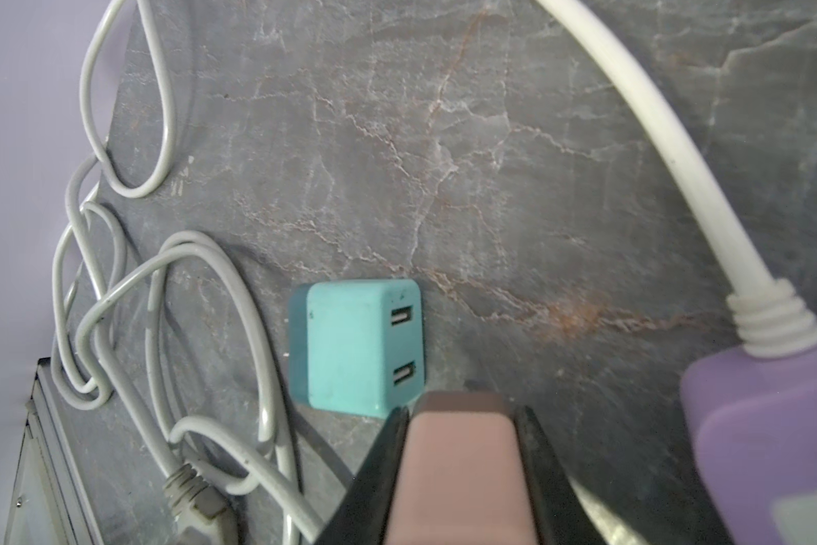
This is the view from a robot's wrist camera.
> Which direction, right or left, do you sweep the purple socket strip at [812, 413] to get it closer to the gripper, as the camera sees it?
left
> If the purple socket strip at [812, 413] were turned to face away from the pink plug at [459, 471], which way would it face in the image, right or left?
right
